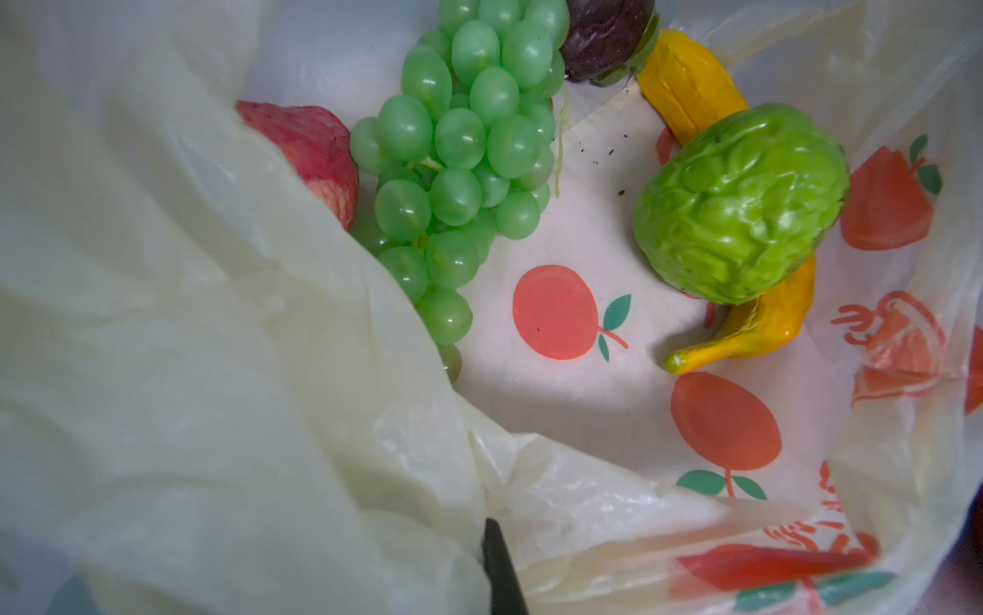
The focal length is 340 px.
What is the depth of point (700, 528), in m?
0.091
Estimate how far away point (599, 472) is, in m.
0.086
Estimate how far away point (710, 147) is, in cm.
11.7
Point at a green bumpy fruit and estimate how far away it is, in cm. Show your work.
Pixel: (739, 208)
Edge pixels: (685, 146), (801, 263)
Size in the image = √((801 - 685)² + (263 - 146)²) = 165 px
True size ≈ 5.4 cm
Depth = focal length · true size / size in the image = 340 · 5.4 / 165 = 11.1 cm
